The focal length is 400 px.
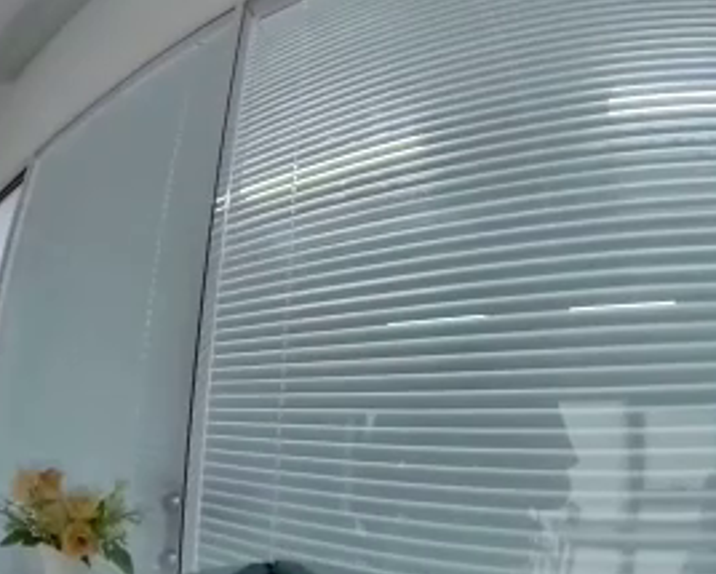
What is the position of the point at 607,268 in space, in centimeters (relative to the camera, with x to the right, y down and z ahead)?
(30.4, -3.1, 46.9)

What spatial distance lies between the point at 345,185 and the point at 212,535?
0.613 m

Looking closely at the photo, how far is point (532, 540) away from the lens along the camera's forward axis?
39.0cm

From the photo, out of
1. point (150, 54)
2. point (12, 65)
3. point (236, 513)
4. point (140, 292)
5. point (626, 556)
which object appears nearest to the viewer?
point (626, 556)

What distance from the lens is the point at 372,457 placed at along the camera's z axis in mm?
496

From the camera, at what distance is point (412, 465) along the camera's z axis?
47.3 centimetres

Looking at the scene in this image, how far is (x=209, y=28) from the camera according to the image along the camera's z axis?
3.370 ft

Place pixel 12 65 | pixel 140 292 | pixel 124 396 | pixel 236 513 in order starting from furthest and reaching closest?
1. pixel 12 65
2. pixel 140 292
3. pixel 124 396
4. pixel 236 513

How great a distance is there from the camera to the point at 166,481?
1.969ft

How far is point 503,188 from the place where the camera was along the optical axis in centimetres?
55.9

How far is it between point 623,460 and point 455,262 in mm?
317

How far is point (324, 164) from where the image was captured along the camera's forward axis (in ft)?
2.310

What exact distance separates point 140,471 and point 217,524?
0.212 meters

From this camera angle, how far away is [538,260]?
0.506 metres

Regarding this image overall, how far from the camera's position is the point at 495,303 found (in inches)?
20.04

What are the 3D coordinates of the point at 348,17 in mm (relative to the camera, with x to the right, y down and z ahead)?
(-7, -589, 831)

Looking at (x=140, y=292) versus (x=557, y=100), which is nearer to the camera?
(x=557, y=100)

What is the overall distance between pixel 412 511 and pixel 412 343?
8.54 inches

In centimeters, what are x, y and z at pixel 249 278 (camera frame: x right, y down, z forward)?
(-18.5, -1.7, 68.2)

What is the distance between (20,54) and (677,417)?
3.274 metres

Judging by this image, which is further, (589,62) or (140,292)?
(140,292)

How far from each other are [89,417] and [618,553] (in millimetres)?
972

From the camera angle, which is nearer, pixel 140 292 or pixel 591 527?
pixel 591 527
